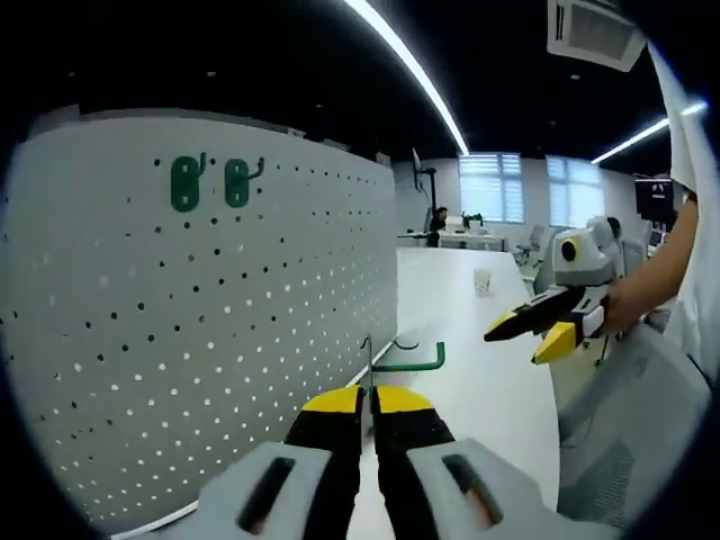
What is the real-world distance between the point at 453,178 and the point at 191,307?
20.100 feet

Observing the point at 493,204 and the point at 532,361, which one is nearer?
the point at 532,361

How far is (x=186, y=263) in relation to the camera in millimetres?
148

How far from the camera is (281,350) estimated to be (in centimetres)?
24.5

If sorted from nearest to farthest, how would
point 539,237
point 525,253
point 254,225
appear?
point 254,225 → point 539,237 → point 525,253

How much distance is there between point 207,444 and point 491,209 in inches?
242.94

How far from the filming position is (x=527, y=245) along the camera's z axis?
179.12 inches

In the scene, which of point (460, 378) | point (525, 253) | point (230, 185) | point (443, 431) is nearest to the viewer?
point (443, 431)

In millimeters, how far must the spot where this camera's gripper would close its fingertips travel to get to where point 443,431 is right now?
69

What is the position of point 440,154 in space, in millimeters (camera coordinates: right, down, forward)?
(1900, -2939, 5104)

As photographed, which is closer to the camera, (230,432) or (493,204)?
(230,432)

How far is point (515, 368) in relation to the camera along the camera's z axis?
14.35 inches

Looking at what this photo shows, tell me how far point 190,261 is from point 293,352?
0.158m

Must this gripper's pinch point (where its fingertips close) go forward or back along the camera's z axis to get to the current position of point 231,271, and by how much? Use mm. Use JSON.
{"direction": "forward", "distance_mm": 63}

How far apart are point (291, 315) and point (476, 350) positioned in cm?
39.5

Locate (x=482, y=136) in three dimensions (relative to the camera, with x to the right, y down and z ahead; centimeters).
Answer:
(256.7, -297.0, 403.8)

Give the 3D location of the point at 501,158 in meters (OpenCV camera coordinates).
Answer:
(3.444, -2.901, 4.689)

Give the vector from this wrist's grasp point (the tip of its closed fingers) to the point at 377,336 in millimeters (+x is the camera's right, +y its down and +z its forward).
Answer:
(30, 71, 326)

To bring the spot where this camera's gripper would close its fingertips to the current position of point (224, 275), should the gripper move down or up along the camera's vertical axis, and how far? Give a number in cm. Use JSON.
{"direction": "up", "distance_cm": 5.0}

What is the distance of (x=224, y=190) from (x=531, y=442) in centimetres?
45.5

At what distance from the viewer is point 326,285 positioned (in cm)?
30.7

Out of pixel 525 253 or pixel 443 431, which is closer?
pixel 443 431

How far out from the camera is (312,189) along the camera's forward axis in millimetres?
264

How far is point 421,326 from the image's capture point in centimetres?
58.8

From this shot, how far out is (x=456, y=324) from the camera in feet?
1.895

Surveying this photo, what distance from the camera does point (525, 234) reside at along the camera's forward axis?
479.1 cm

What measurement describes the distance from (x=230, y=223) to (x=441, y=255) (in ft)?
5.072
